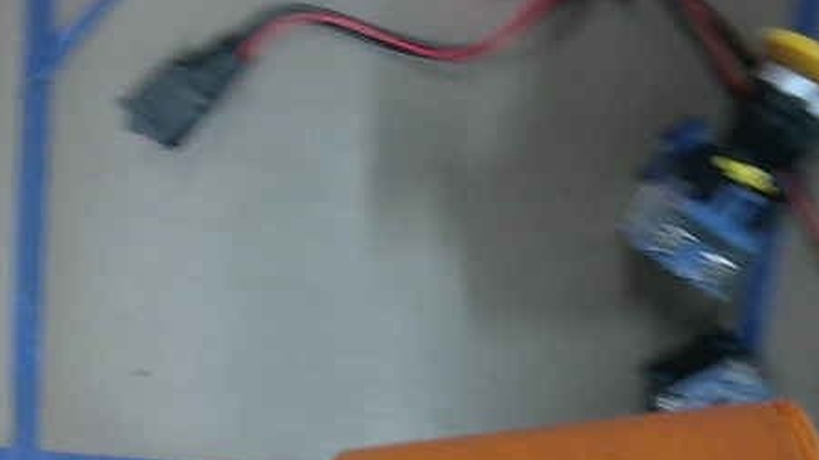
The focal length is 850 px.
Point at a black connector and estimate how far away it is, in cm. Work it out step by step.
Location: (179, 92)
Opposite edges: (138, 133), (236, 41)
Span in pixels = sqrt((236 - 138)**2 + (133 - 41)**2) = 134 px
Physical span ~ 4.0 cm
Depth = focal length * physical span / span in pixels = 850 * 4.0 / 134 = 25.4 cm
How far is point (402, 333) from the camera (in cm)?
28.6
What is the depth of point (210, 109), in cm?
25.9
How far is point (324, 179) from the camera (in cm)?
27.7
